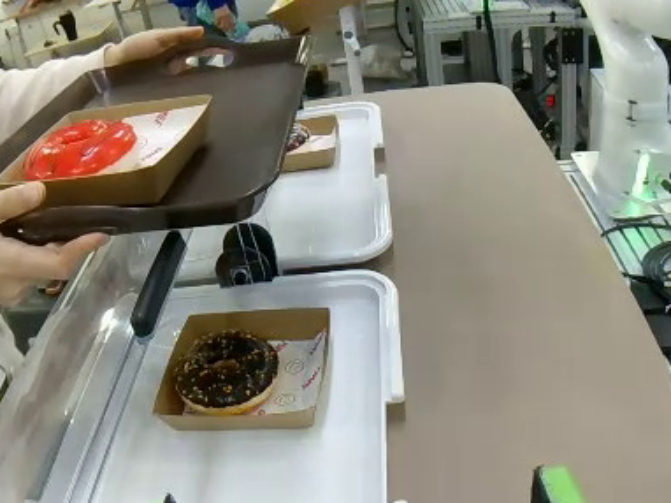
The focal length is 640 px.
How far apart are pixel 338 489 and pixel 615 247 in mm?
653

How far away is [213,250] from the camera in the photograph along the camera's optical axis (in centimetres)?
73.8

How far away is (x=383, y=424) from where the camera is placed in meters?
0.48

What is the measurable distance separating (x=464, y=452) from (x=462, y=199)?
0.39 metres

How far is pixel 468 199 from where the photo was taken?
2.582ft

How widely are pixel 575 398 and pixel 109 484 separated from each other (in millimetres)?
398

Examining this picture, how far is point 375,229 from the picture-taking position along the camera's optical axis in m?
0.71

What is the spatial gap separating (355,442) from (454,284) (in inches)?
8.90

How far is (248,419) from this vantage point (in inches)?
19.56

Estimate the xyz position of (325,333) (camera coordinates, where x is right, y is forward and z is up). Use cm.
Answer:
(-0.9, 58.2, -7.5)

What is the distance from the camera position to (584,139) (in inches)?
104.05

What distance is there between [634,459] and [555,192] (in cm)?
41.6

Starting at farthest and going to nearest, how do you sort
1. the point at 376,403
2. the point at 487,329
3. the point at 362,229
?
the point at 362,229, the point at 487,329, the point at 376,403

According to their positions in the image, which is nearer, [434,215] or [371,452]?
[371,452]

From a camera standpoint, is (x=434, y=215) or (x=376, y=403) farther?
(x=434, y=215)

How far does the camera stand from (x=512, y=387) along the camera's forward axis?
523 mm

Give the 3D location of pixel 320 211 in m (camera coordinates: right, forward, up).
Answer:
(-0.018, 0.793, 0.049)

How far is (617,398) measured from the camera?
0.49 metres

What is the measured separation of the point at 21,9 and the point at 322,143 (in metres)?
3.74

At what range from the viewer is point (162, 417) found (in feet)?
1.65

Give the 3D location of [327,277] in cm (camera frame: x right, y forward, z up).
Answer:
(-0.8, 64.4, -2.6)

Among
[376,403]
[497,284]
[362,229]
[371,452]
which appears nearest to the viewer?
[371,452]

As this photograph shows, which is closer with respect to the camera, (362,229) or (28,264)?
(28,264)
